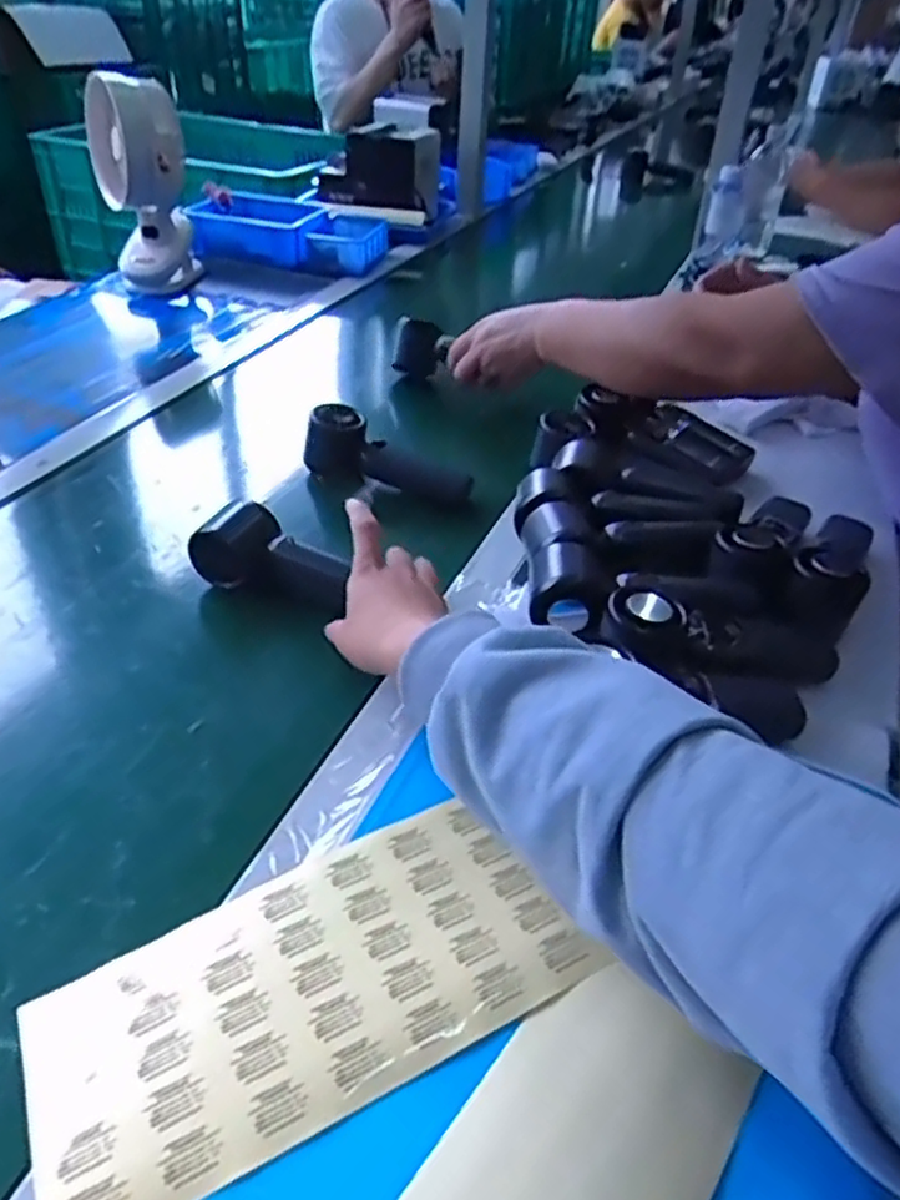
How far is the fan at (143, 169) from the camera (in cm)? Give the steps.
Opposite edges: (126, 74), (158, 294)
Real size ~ 30.5 cm
Size in pixels = sqrt((158 - 126)**2 + (294 - 74)**2) = 222 px
Focal length ~ 830 px
Depth = focal length * real size / size in pixels = 830 * 30.5 / 222 = 114.0 cm
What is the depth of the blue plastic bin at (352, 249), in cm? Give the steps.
Opposite edges: (305, 246), (388, 246)
Real size ~ 13.0 cm
Size in pixels = 388 - 305 = 83 px
Depth = focal length * real size / size in pixels = 830 * 13.0 / 83 = 130.0 cm
